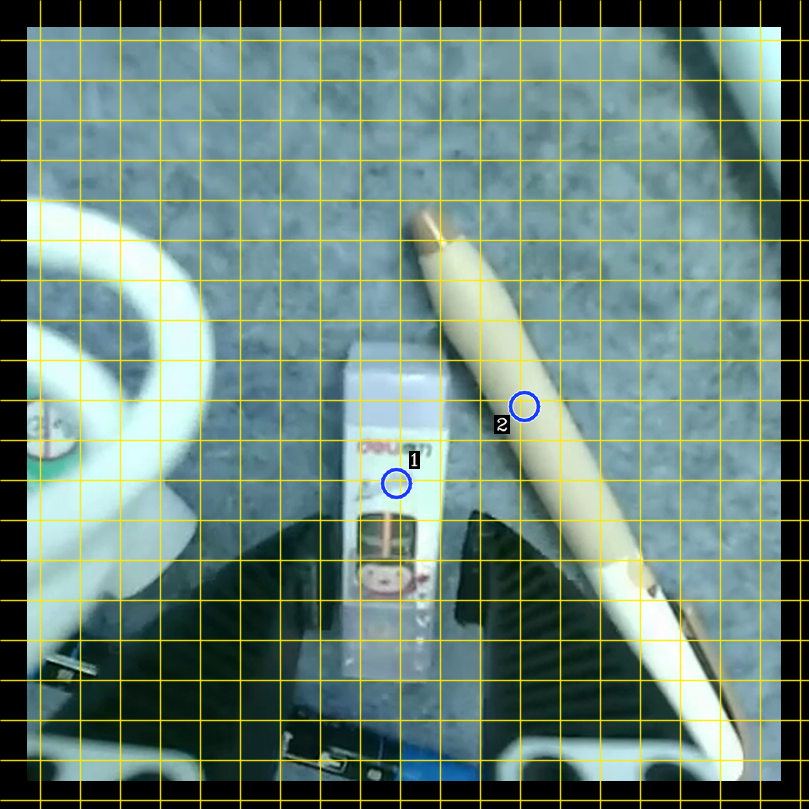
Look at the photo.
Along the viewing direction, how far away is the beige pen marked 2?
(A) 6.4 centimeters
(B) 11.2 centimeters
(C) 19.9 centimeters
(B) 11.2 centimeters
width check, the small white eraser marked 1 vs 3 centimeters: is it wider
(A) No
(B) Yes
(A) No
